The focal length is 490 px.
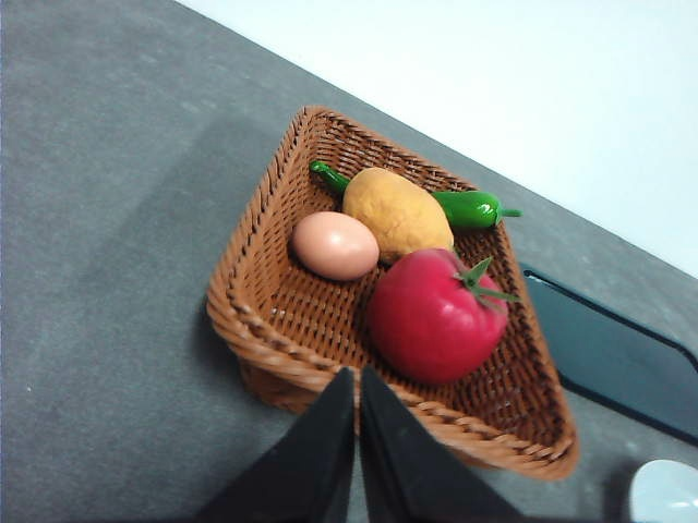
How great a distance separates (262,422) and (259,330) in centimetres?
6.6

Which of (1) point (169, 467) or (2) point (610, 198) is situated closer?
(1) point (169, 467)

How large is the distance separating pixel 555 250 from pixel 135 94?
0.512m

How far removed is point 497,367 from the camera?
0.307 m

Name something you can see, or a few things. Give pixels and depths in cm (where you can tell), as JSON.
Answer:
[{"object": "glossy red tomato", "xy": [433, 314], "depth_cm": 25.9}, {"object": "egg", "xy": [335, 245], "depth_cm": 31.1}, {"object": "brown wicker basket", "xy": [274, 328]}, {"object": "green pepper", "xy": [471, 208], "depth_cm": 40.7}, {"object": "orange round fruit", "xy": [398, 213], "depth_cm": 34.8}]

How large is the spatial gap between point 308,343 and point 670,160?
28.41 inches

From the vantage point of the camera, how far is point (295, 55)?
26.74 inches

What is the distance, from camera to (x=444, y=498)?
0.231ft

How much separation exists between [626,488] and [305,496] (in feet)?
1.071

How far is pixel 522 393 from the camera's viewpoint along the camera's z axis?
0.928 feet

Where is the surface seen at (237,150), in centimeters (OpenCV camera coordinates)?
(-10.4, -9.7, 43.0)

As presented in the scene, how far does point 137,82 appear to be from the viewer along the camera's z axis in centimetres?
43.6

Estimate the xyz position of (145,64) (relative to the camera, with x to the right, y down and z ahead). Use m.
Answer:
(-0.199, -0.185, 0.467)

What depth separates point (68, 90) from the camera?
374 millimetres

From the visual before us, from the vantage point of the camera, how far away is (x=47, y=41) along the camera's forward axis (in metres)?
0.412

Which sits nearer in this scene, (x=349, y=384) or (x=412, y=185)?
(x=349, y=384)

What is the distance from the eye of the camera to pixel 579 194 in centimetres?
79.5

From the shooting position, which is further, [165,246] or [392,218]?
[392,218]
